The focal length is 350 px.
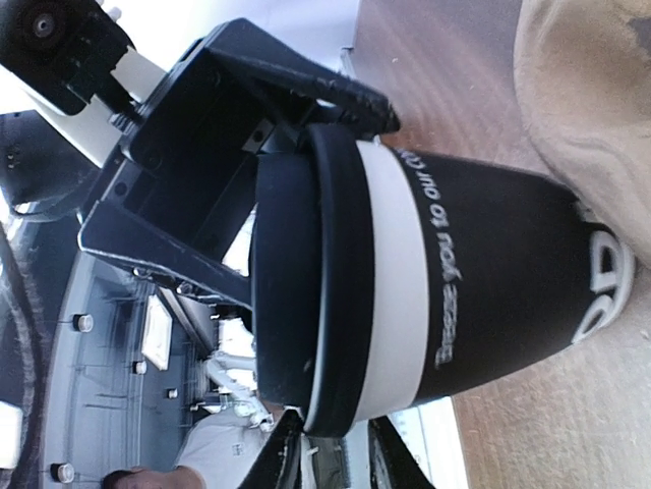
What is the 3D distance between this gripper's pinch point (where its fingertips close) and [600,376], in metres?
0.11

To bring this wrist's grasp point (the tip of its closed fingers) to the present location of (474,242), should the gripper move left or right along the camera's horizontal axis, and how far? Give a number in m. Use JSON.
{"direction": "right", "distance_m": 0.029}

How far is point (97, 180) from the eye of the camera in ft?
0.40

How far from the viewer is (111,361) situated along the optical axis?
3.28m

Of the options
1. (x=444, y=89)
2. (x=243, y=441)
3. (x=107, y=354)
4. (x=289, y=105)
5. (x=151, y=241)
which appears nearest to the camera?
(x=151, y=241)

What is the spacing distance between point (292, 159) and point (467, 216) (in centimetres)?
4.0

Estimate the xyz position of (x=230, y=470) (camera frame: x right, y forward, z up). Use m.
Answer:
(-0.306, 0.869, -0.697)

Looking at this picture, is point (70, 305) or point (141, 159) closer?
point (141, 159)

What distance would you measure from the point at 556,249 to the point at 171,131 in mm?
134

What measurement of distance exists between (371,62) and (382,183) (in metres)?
0.40

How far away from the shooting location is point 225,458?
903 millimetres

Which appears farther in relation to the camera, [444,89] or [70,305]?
[70,305]

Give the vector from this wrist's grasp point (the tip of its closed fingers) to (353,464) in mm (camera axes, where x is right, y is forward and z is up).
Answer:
(39, 436, -340)

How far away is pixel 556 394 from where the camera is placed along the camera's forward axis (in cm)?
12.5

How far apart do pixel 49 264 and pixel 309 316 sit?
3.90m

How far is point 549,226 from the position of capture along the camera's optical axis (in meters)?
0.08

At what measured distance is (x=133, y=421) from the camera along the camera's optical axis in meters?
3.30

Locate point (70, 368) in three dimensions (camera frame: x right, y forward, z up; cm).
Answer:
(-268.1, 269.6, -129.9)

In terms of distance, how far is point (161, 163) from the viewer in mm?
121

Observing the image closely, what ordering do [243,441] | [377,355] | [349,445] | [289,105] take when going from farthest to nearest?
1. [243,441]
2. [349,445]
3. [289,105]
4. [377,355]

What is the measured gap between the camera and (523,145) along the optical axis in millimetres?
152

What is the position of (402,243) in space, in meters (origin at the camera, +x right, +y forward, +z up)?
(0.014, 0.064, 0.000)

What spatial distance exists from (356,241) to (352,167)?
1.6 centimetres

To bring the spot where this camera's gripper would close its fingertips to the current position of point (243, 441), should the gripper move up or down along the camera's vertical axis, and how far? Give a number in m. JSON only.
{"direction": "down", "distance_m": 0.607}

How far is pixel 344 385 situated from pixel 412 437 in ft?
0.94

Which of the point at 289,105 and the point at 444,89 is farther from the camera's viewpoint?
the point at 444,89

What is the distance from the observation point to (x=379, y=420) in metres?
0.08
